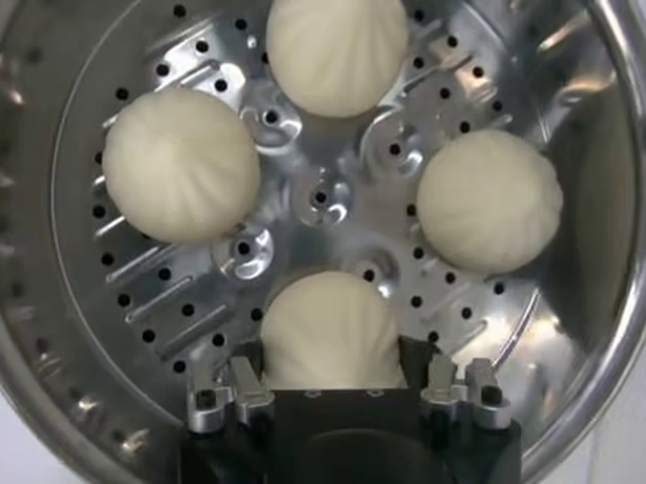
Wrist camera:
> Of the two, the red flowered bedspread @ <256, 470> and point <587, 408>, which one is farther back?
Can't see any red flowered bedspread.
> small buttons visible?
No.
> Does the gap between the lens and point <542, 372> exceed 90mm?
Yes.
